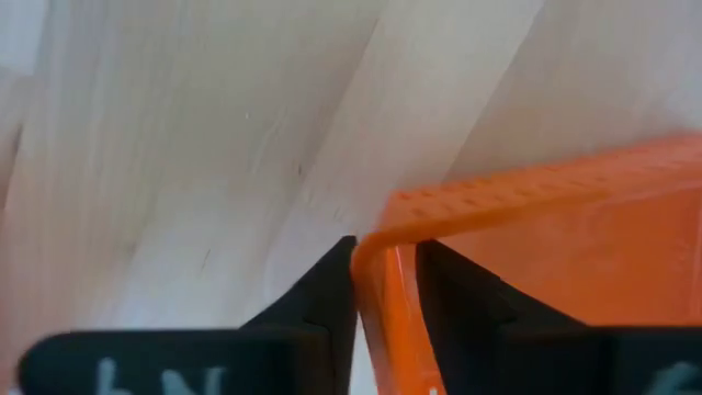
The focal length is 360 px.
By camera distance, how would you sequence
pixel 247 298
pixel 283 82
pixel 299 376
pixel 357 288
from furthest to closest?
pixel 247 298
pixel 283 82
pixel 357 288
pixel 299 376

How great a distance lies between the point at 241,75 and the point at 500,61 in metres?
0.09

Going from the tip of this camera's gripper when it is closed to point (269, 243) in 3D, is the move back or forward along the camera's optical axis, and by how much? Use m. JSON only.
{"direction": "forward", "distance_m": 0.021}

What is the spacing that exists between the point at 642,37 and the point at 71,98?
18.8 centimetres

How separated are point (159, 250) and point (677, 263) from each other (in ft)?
0.65

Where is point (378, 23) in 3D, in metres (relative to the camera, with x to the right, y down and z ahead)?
(0.009, -0.054, 0.110)

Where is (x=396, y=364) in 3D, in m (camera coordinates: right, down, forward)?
(0.015, 0.054, 0.111)

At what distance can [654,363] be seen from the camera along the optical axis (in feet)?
0.11

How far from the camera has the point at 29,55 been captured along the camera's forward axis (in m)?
0.11

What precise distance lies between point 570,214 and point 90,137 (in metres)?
0.17

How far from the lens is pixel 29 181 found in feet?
0.39

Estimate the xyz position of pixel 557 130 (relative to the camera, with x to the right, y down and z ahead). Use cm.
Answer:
(7.3, -2.3, 12.3)

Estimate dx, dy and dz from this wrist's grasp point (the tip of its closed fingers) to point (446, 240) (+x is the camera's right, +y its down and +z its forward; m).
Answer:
(0.024, -0.003, 0.015)

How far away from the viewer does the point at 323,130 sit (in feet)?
0.39

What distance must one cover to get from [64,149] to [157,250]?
0.04 m

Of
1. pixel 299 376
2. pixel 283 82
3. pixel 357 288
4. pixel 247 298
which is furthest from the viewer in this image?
pixel 247 298

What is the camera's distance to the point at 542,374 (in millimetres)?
45

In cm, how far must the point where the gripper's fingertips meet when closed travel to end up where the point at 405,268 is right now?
2.0

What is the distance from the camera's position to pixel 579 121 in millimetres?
122

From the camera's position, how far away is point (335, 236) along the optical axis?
0.13 m

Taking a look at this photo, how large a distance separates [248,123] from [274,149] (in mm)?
12

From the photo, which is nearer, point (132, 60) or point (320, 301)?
point (320, 301)

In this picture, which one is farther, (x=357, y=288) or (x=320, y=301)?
(x=357, y=288)

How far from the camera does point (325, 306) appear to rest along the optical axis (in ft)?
0.21

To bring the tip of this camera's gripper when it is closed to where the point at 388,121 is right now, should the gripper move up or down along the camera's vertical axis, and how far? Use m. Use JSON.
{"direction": "up", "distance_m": 0.044}

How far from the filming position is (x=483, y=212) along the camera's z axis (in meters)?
0.09
